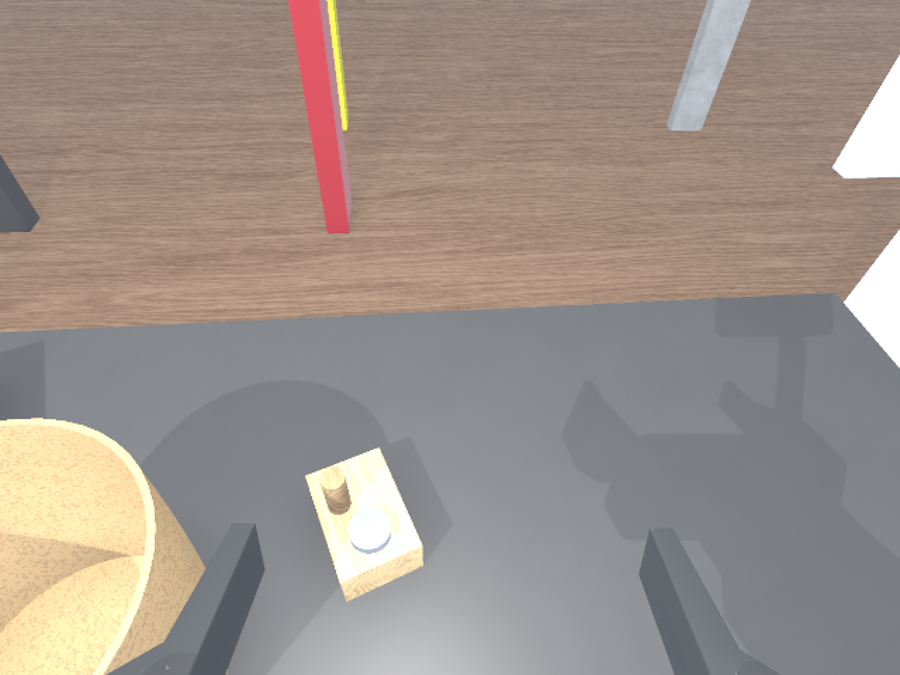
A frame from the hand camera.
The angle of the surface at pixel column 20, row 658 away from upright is 90 deg.
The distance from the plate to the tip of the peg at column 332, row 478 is 0.034 m.
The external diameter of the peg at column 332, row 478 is 0.015 m.
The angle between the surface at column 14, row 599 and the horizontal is 85 deg.
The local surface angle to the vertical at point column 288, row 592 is 90 deg.
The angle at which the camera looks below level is 47 deg.
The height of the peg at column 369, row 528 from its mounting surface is 0.007 m.
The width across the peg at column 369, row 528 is 0.026 m.
